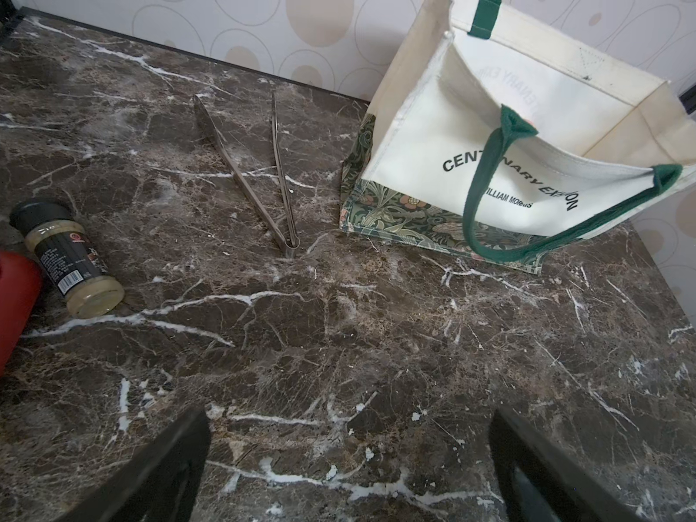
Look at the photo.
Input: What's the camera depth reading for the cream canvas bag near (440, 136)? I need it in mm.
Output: ~284mm
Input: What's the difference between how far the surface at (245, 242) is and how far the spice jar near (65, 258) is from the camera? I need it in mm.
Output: ~97mm
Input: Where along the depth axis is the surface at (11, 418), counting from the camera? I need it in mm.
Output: ~222mm
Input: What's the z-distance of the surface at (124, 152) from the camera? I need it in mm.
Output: ~347mm
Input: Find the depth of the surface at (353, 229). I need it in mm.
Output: ~398mm
